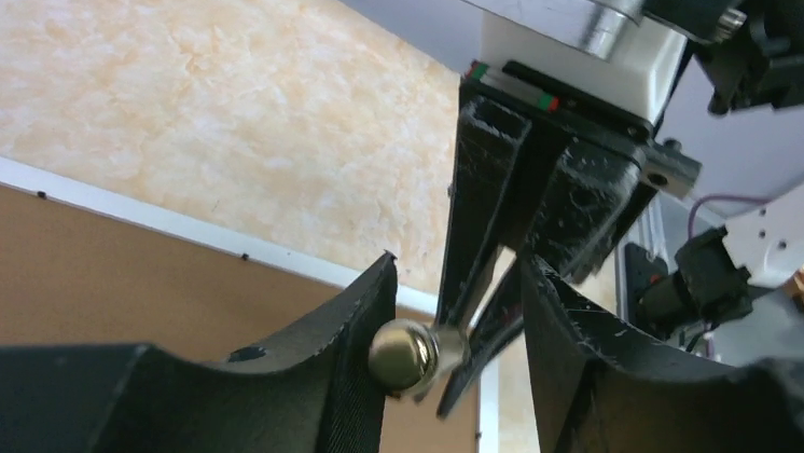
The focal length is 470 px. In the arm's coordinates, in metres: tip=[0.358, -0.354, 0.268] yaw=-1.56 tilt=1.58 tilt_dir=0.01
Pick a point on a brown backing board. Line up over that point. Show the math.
Brown backing board: at (105, 282)
Spot straight below the gripper: (302, 444)
Error right in the picture ≈ -0.148 m
Error up in the picture ≈ 0.076 m
Picture right, in the arm's axes = (cos(yaw), sin(yaw)) = (cos(-1.56), sin(-1.56)) = (0.011, -1.000)
Picture up, in the arm's axes = (-sin(yaw), cos(yaw)) = (1.000, 0.011)
Move = error right * picture right + error up * picture up = -0.148 * (0.011, -1.000) + 0.076 * (1.000, 0.011) = (0.074, 0.149) m
New position = tip + move = (0.358, -0.354) + (0.074, 0.149) = (0.432, -0.205) m
Distance to move = sqrt(0.074^2 + 0.149^2) = 0.166 m
Lined up to begin with (within 0.02 m)? 0.166 >= 0.02, so no
